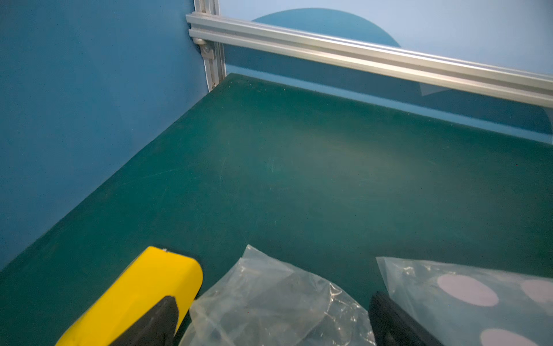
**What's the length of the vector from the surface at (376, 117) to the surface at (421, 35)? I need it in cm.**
Approx. 12.2 cm.

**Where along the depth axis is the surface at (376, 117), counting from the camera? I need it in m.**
Approx. 0.336 m.

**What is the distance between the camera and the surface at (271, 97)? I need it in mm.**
Approx. 354 mm.

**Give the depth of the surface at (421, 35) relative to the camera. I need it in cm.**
Approx. 29.8 cm.

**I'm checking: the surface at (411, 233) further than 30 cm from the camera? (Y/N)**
N.

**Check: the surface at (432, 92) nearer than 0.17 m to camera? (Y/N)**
N.

